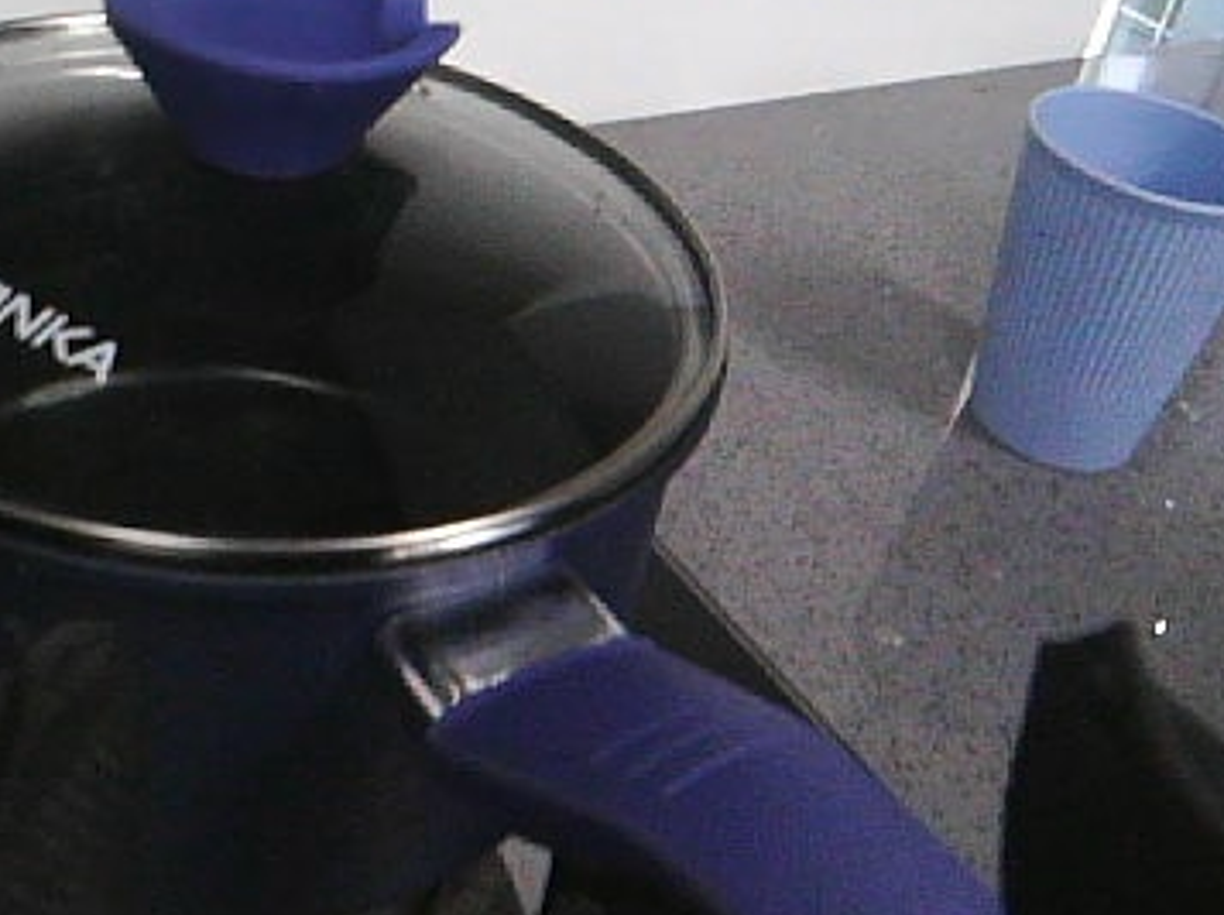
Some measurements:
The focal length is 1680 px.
Drawing a vertical divider line midway between the pale blue ribbed cup located at (1143,203) and the lid knob located at (228,5), which side of it is the pale blue ribbed cup located at (1143,203) on, right or left?
1. right
2. left
Answer:
1
Would moving the lid knob located at (228,5) a bit to the left, as the camera sees it, bring it sideways closer to the pale blue ribbed cup located at (1143,203)?
1. no
2. yes
Answer:
1
If the pale blue ribbed cup located at (1143,203) were perfectly sharp in this shot, would any blur on the lid knob located at (228,5) come from it being in front of the focus or behind the focus?
1. behind the focus
2. in front of the focus
Answer:
2
Treating the picture as a map oriented with south at the top, which is further south: the lid knob located at (228,5) or the pale blue ribbed cup located at (1143,203)?
1. the lid knob
2. the pale blue ribbed cup
Answer:
1
To crop the pale blue ribbed cup located at (1143,203) out of the photo while keeping the lid knob located at (228,5), which edge should you trim from: top or bottom?
1. bottom
2. top
Answer:
1
